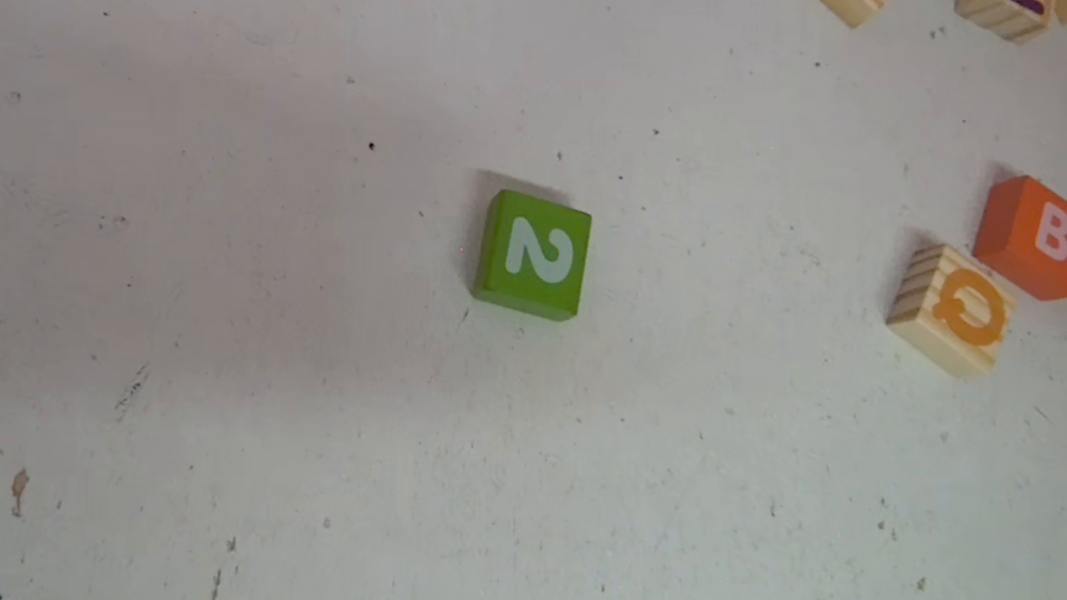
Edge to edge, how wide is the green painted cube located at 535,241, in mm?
31 mm
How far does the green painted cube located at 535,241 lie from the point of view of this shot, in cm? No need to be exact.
24 cm
